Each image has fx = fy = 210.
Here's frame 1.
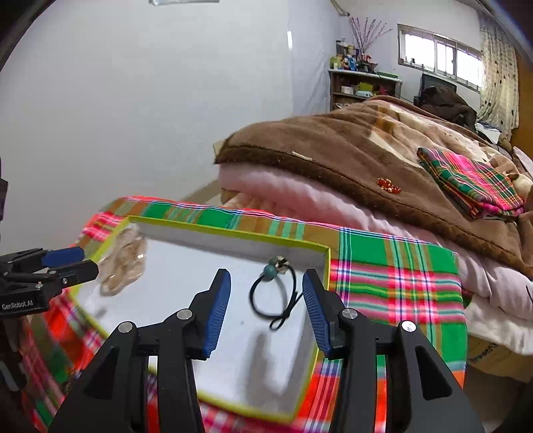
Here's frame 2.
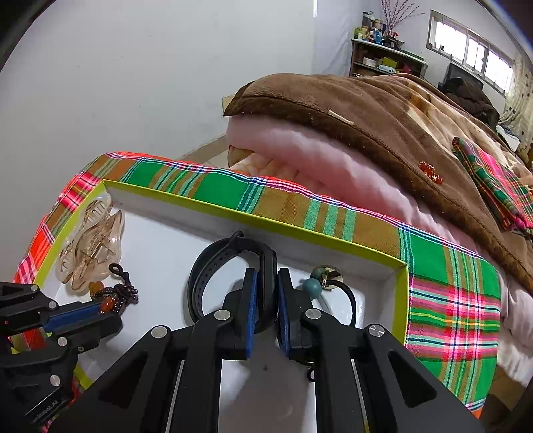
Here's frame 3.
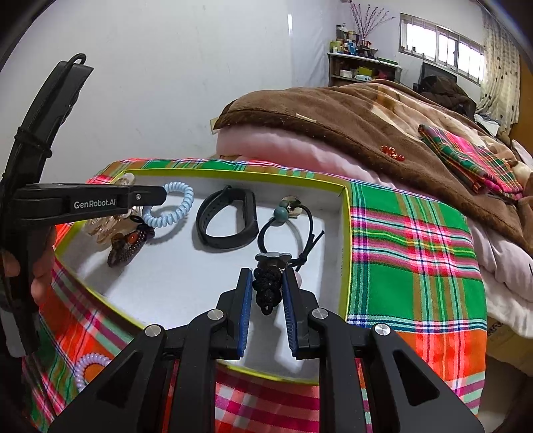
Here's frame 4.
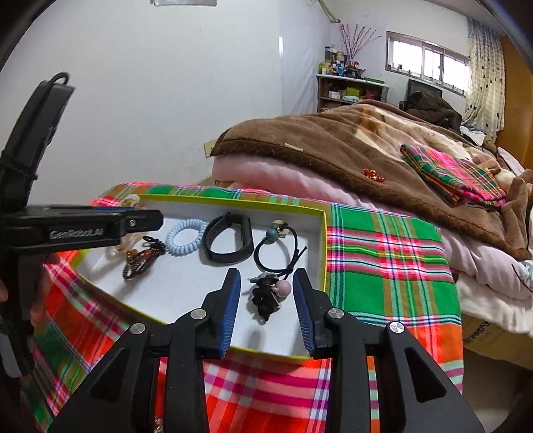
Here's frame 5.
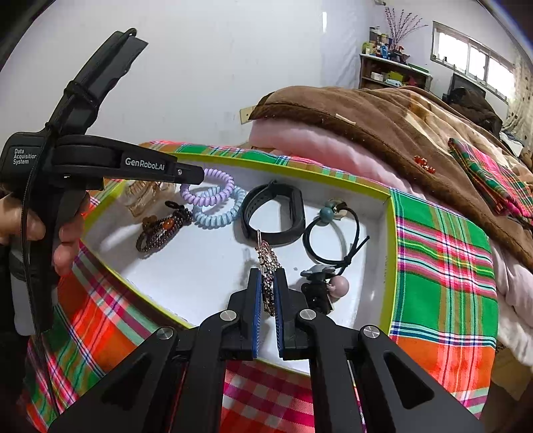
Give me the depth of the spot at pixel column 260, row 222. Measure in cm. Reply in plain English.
It's about 18.4 cm away.

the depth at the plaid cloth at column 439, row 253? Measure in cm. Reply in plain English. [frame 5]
14.6 cm, roughly.

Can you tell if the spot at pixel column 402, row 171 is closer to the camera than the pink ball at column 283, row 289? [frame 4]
no

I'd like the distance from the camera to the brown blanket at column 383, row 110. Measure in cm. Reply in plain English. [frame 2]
Estimated at 28.7 cm.

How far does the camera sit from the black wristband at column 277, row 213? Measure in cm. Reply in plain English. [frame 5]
I'd estimate 18.9 cm.

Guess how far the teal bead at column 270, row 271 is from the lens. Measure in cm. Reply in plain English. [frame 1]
Roughly 19.3 cm.

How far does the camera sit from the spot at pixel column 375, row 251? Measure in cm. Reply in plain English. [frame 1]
20.7 cm or so.

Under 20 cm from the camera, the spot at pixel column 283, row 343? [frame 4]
yes

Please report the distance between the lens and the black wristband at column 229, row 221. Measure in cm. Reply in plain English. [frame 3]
It's about 18.9 cm away.

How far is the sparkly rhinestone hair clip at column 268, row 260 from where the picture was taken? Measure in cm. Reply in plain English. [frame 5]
13.8 cm.

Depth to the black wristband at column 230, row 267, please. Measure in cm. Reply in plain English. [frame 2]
14.0 cm or so.

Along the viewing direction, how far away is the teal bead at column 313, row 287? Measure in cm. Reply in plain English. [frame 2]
Roughly 11.8 cm.

